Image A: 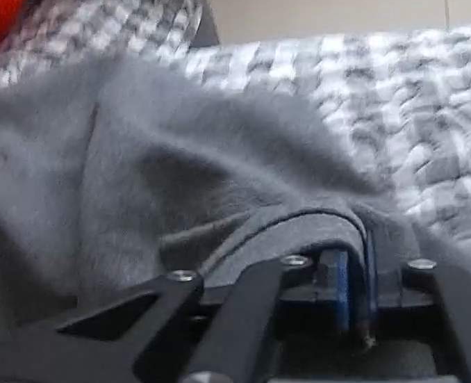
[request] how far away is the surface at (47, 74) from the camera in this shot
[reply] 270 mm
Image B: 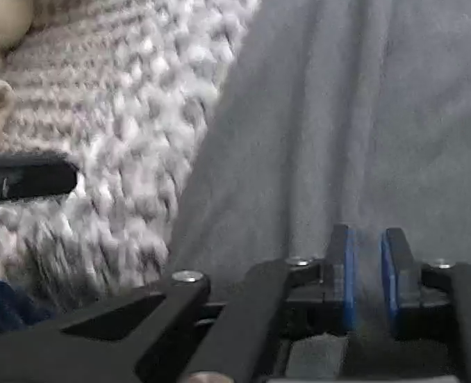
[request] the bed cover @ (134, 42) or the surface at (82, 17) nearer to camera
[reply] the bed cover @ (134, 42)
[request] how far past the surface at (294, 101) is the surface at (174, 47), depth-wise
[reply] 108 mm
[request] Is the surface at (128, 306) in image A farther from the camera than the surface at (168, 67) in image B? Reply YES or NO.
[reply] NO
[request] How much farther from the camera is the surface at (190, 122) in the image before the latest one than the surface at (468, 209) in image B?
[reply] 49 mm
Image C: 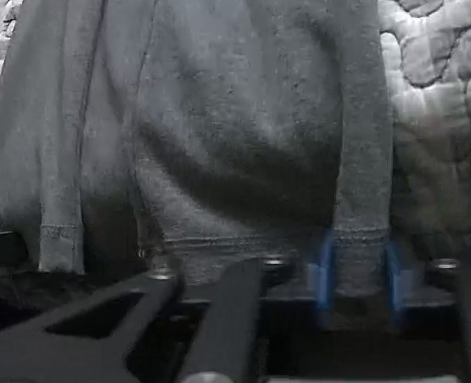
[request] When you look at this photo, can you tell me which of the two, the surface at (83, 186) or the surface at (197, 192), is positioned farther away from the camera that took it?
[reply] the surface at (83, 186)
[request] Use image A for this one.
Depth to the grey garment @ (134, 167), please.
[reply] 198 mm
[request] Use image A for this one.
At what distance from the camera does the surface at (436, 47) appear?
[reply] 309 mm
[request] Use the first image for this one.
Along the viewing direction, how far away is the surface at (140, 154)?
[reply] 201 mm
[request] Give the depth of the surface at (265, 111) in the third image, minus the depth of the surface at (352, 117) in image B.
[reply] -48 mm
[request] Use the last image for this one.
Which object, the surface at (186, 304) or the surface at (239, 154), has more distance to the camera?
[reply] the surface at (239, 154)
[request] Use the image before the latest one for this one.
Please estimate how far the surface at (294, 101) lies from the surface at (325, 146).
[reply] 37 mm
